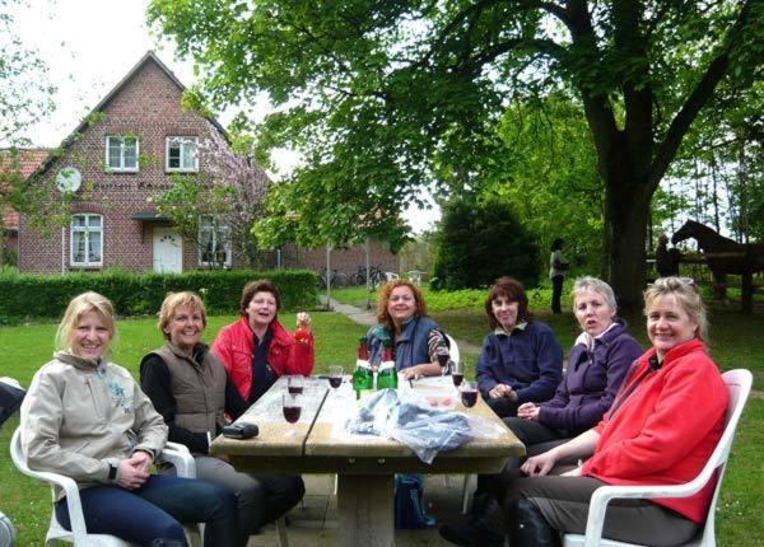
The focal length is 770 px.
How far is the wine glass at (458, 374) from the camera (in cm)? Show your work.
Opposite edges: (453, 361), (458, 387)
Physical span ≈ 15.8 cm
Span in pixels = √((458 - 453)² + (387 - 361)²) = 26 px
Distance = focal length × physical span / span in pixels = 770 × 15.8 / 26 = 467.9 cm
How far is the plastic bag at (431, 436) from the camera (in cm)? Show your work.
Opposite edges: (390, 432), (472, 432)
Physical span ≈ 33.4 cm
Span in pixels = 472 - 390 = 82 px
Distance = focal length × physical span / span in pixels = 770 × 33.4 / 82 = 313.6 cm
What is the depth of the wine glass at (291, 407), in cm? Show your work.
Opposite edges: (291, 393), (291, 423)
Physical span ≈ 14.1 cm
Span in pixels = 423 - 393 = 30 px
Distance = focal length × physical span / span in pixels = 770 × 14.1 / 30 = 361.9 cm
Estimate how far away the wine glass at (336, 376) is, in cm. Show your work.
Opposite edges: (336, 364), (335, 388)
Physical span ≈ 14.3 cm
Span in pixels = √((336 - 335)² + (388 - 364)²) = 24 px
Distance = focal length × physical span / span in pixels = 770 × 14.3 / 24 = 458.8 cm
